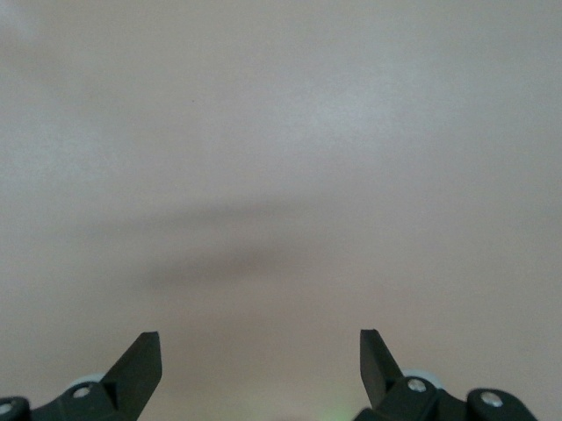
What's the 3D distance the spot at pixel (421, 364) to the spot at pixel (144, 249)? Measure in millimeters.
Looks like 580 mm.
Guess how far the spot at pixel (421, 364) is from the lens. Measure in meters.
I'd say 0.662 m.
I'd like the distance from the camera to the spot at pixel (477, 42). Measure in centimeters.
Roughly 55.6 cm.
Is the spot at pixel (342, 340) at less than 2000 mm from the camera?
Yes.
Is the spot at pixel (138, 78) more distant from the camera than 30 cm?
Yes.
